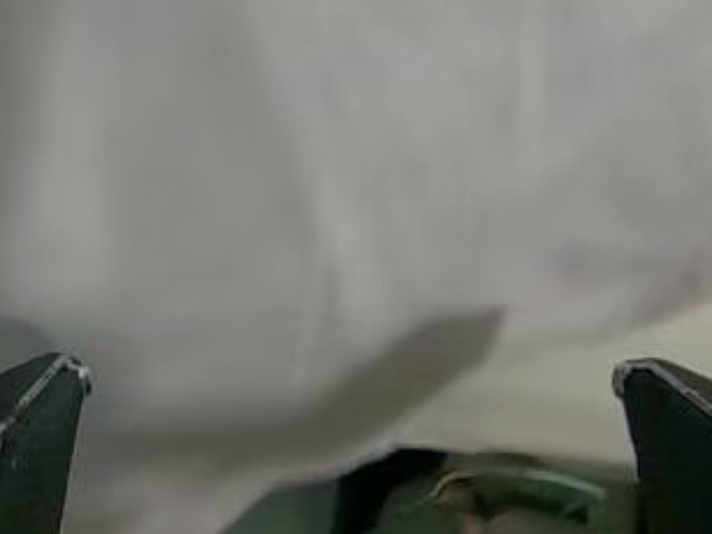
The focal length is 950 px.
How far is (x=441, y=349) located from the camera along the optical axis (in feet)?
0.442

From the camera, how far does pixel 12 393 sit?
0.090m

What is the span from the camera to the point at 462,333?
0.133m

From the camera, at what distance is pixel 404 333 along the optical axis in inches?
5.12

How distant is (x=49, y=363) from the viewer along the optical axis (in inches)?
3.86
